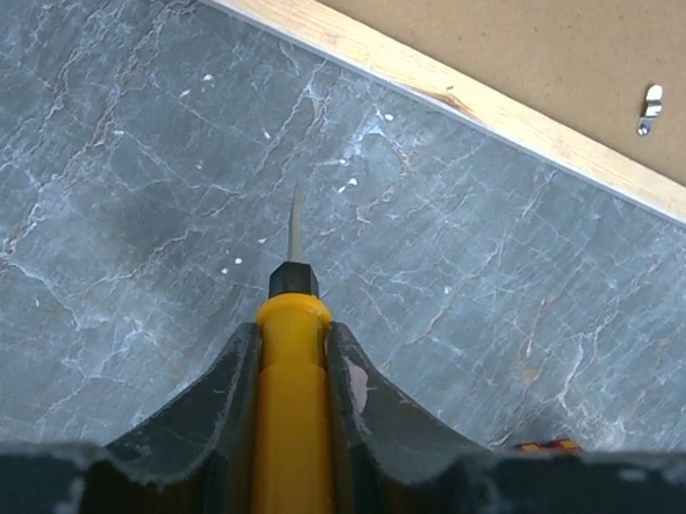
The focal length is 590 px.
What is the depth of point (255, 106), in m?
0.24
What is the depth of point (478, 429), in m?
0.32
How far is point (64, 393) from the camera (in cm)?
26.0
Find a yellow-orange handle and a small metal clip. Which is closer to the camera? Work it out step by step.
Yellow-orange handle: pixel (294, 510), depth ~ 9.6 cm
Small metal clip: pixel (651, 110), depth ~ 26.8 cm
Comparison: 9.6 < 26.8
Closer: yellow-orange handle
